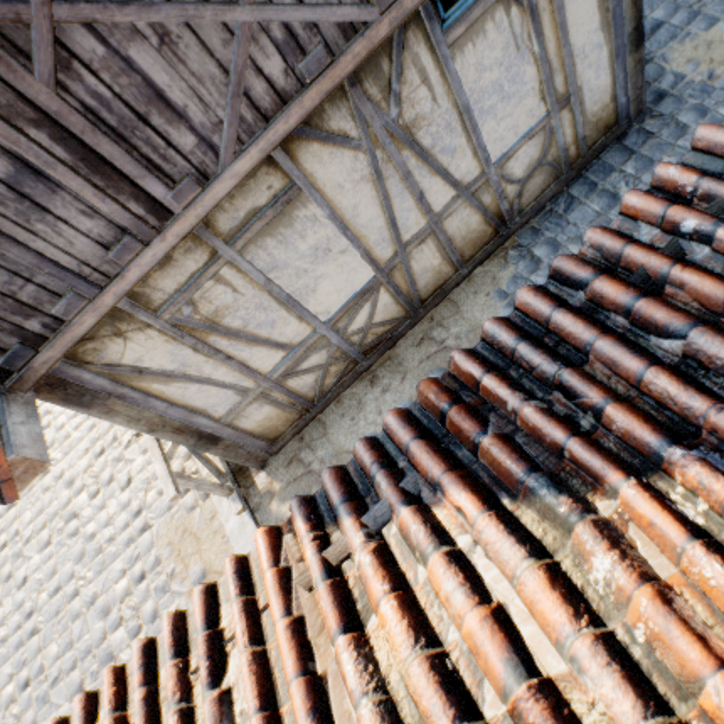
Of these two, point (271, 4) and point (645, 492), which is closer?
point (645, 492)

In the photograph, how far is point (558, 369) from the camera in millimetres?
1834

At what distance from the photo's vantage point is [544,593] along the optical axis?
1.46 metres

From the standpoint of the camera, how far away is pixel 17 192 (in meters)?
2.89

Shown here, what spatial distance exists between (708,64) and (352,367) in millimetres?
4974

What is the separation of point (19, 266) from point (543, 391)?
298 cm

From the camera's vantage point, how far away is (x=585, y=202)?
18.4 feet

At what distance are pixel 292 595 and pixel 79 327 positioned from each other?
8.03ft

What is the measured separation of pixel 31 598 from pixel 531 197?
26.2 feet

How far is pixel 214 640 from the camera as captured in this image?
2.16 metres

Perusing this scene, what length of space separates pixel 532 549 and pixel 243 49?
115 inches

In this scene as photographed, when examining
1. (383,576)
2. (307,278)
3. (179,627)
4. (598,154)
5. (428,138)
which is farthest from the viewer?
(598,154)

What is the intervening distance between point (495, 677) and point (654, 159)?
5618mm

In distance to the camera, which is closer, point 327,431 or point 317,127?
point 317,127

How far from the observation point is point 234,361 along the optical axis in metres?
4.91

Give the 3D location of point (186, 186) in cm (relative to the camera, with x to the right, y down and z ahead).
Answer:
(-107, -108, 329)

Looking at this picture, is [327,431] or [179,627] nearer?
[179,627]

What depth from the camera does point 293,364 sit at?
17.8 feet

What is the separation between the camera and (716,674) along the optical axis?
115cm

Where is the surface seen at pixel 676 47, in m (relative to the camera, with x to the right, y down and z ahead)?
(3.48, -3.49, 5.78)

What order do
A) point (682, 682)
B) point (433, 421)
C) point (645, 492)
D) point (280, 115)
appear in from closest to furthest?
point (682, 682), point (645, 492), point (433, 421), point (280, 115)

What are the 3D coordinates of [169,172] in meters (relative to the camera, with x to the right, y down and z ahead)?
(-1.16, -1.15, 3.23)

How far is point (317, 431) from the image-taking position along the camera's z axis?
20.1 feet
